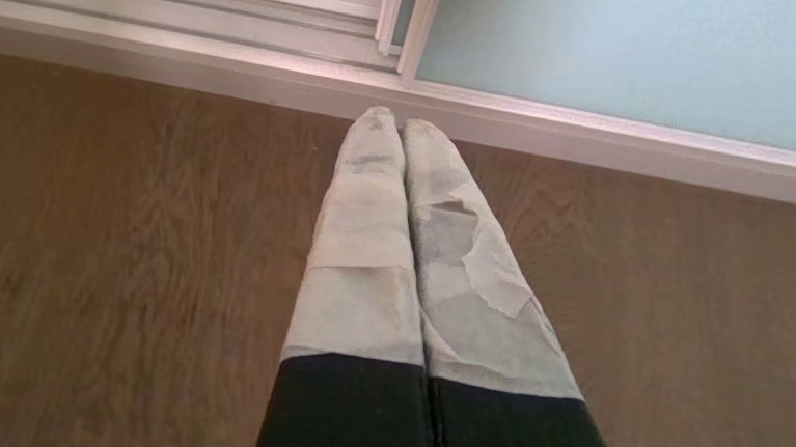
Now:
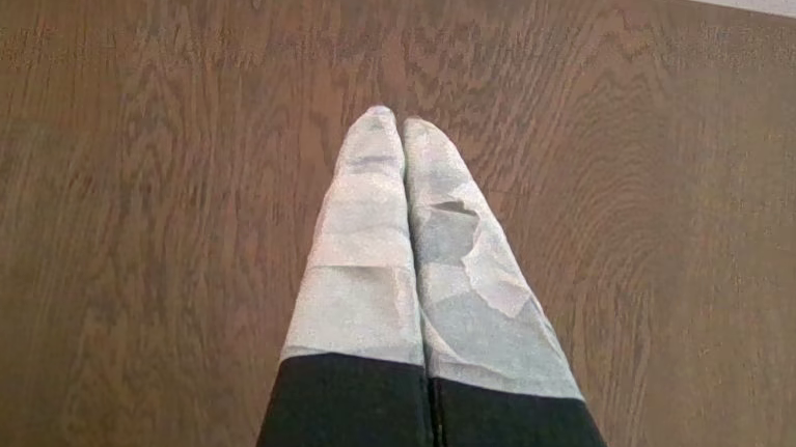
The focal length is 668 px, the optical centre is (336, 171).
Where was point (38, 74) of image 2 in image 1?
[59, 207]
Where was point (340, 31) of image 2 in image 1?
[318, 182]
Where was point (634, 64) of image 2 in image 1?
[563, 216]
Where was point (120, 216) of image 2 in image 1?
[117, 332]
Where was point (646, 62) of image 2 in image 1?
[572, 215]
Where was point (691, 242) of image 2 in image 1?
[626, 369]
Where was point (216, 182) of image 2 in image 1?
[205, 304]
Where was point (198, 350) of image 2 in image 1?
out of view
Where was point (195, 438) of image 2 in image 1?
out of view
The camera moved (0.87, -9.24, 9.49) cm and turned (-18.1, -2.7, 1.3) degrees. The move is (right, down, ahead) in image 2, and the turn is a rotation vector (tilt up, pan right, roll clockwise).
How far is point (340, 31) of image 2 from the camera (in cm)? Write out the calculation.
In image 1: (318, 182)
Lens distortion: small
With the camera's turn undone = (318, 182) rotated by (18.1, 2.7, -1.3) degrees = (347, -35)
Parallax in y = -35 - 31 = -66 px
Pixels from centre = -35 - 171 = -206 px
Depth = (focal length · move down - pixels from centre · move ahead) / parallax = (668 · (-9.24) - (-206) · 9.49) / (-66) = (-6172.32 - (-1954.94)) / (-66) = -4217.38 / (-66) = 63.9 cm
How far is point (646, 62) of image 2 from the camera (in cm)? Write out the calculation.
In image 1: (572, 215)
Lens distortion: small
With the camera's turn undone = (572, 215) rotated by (18.1, 2.7, -1.3) degrees = (615, -7)
Parallax in y = -7 - 62 = -69 px
Pixels from centre = -7 - 171 = -178 px
Depth = (focal length · move down - pixels from centre · move ahead) / parallax = (668 · (-9.24) - (-178) · 9.49) / (-69) = (-6172.32 - (-1689.22)) / (-69) = -4483.1 / (-69) = 65.0 cm
